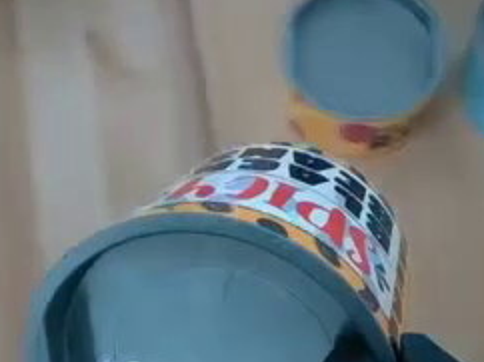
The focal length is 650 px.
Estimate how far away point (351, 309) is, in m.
0.095
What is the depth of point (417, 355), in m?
0.097
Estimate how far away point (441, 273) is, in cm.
25.1
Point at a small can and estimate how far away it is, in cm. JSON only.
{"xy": [365, 49], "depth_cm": 25.2}
